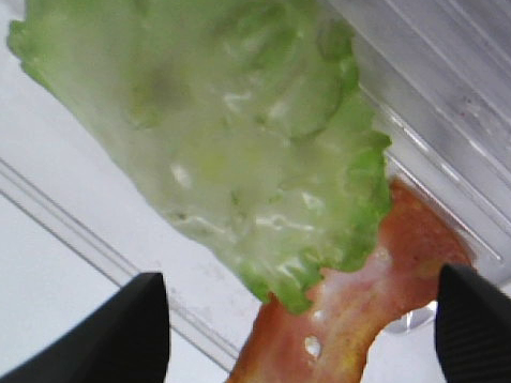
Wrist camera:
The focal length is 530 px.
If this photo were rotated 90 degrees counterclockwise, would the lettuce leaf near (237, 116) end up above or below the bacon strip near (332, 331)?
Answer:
Below.
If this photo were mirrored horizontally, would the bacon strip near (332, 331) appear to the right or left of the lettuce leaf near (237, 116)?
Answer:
Left.
